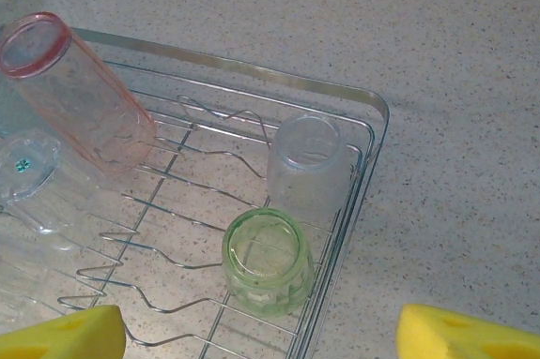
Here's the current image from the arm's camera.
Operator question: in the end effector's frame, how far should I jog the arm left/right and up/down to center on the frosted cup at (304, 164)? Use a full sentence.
In the gripper's frame, pointing the fingers straight at the frosted cup at (304, 164) calls for a shift of 33 mm right and 27 mm down.

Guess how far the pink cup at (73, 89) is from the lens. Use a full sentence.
The image puts the pink cup at (73, 89) at a depth of 291 mm.

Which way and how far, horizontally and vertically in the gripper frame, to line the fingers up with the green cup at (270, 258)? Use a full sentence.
To center the green cup at (270, 258) on the tool axis, the gripper moves 8 mm right and 73 mm down.

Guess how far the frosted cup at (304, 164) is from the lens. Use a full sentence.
The image puts the frosted cup at (304, 164) at a depth of 258 mm.

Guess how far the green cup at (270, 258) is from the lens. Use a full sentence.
The image puts the green cup at (270, 258) at a depth of 236 mm.

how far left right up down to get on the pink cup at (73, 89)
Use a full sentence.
In the wrist camera view, aligning the jaws with the pink cup at (73, 89) takes a move of 146 mm left and 14 mm up.

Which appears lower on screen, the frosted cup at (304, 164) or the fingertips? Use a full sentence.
In the image, the fingertips appear lower than the frosted cup at (304, 164).

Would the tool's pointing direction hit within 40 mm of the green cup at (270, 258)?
Nope

